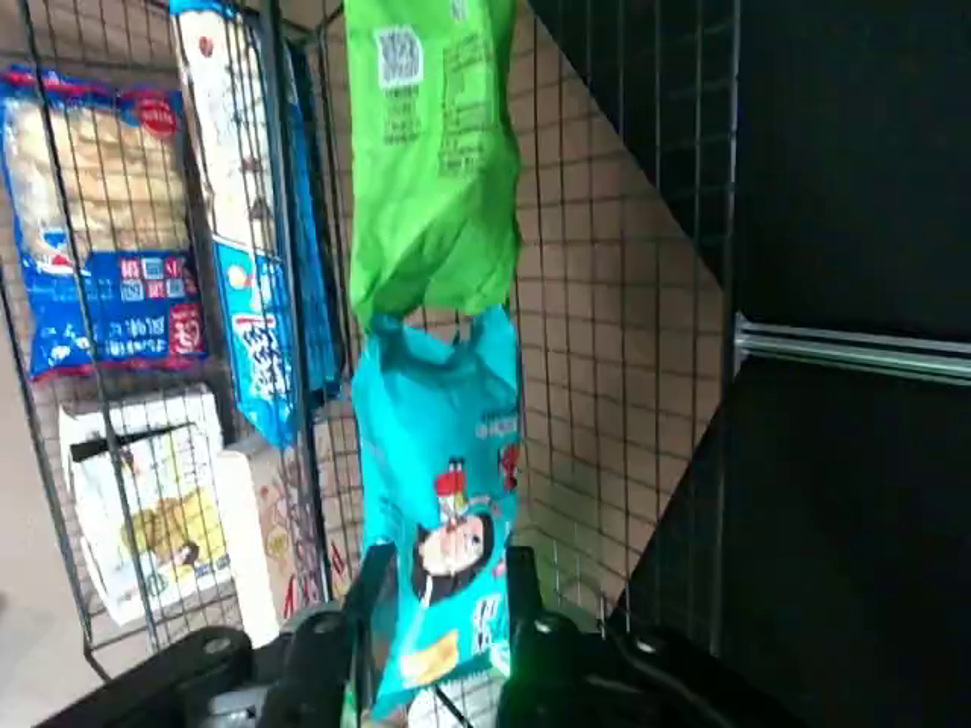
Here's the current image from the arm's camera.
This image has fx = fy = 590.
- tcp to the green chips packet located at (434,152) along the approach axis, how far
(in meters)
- Around 0.018 m forward.
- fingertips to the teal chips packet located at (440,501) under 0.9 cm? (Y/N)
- N.
